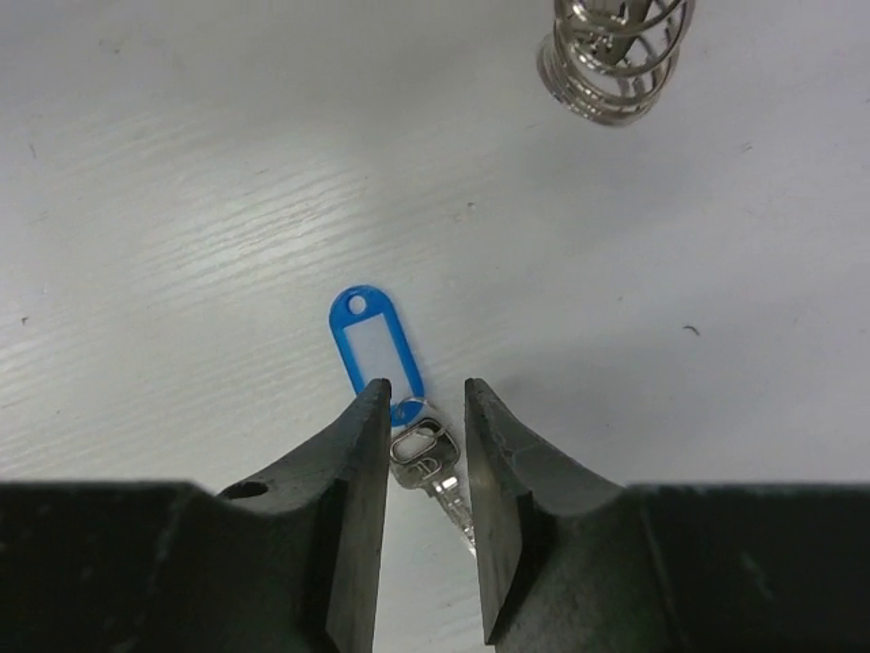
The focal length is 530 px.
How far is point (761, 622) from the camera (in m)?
0.029
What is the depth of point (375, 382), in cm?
14.0
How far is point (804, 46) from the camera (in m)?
0.168
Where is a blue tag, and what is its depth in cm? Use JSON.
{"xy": [363, 320], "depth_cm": 17.8}
